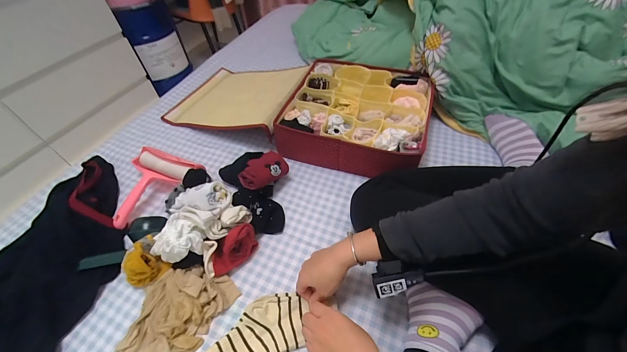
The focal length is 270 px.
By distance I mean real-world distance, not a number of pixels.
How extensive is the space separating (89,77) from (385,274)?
166.2 cm

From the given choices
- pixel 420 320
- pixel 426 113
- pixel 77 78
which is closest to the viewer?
pixel 420 320

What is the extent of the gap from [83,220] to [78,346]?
0.243 metres

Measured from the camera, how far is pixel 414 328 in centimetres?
42.3

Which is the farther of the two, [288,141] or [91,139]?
[91,139]

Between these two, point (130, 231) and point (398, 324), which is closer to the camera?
point (398, 324)

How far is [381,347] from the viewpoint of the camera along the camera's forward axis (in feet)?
1.388

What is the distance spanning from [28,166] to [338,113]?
1357 millimetres

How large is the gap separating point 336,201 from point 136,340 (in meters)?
0.424

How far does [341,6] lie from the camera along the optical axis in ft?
3.386

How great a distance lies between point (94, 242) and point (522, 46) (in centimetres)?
101.1

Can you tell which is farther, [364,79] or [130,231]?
[364,79]

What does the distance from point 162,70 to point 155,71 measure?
1.62 inches

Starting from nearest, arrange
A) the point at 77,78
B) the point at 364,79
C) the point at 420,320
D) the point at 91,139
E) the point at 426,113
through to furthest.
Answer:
the point at 420,320 < the point at 426,113 < the point at 364,79 < the point at 77,78 < the point at 91,139

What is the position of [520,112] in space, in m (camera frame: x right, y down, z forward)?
(0.519, -0.160, 0.672)

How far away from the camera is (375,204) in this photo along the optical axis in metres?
0.499

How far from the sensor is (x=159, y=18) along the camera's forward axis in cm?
145.1

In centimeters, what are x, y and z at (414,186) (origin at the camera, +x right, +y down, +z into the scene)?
(17.9, 1.8, 47.7)

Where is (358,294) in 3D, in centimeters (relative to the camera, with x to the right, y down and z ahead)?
(7.8, 20.9, 47.0)

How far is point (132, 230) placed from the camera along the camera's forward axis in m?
0.497

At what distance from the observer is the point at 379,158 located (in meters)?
0.565

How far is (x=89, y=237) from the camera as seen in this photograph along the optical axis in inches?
20.85

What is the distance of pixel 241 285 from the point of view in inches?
18.90
